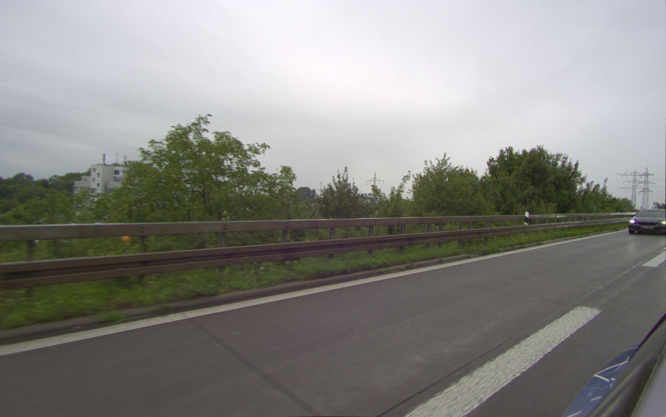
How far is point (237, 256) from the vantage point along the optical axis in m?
6.04

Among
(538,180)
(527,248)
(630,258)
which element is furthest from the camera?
(538,180)

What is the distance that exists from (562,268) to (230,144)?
10.1 metres

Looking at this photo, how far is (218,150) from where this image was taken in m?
10.5

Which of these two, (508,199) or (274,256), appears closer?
(274,256)

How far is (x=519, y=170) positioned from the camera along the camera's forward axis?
28.5 m

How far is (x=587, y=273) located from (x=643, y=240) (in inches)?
468

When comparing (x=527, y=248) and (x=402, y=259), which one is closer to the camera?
(x=402, y=259)

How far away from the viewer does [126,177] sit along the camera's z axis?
10.6 metres

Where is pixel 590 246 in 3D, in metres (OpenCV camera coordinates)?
(10.03, 1.53, 13.16)

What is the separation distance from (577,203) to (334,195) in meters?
26.5

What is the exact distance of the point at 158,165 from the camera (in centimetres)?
1041

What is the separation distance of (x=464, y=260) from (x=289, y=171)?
705cm

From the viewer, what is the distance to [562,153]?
33839 mm

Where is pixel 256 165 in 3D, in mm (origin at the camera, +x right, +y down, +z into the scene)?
(-2592, -1351, 12301)

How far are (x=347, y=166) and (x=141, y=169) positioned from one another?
14.7 m

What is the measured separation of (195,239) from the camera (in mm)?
8693

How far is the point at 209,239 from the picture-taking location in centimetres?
819

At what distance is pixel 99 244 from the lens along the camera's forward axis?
7659 millimetres

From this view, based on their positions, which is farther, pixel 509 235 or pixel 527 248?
pixel 509 235

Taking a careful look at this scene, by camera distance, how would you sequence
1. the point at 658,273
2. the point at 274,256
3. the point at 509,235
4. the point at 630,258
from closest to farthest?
the point at 274,256
the point at 658,273
the point at 630,258
the point at 509,235

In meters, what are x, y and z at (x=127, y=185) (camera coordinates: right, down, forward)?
(-6.28, -0.59, 10.76)

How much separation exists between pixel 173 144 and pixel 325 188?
1234 cm
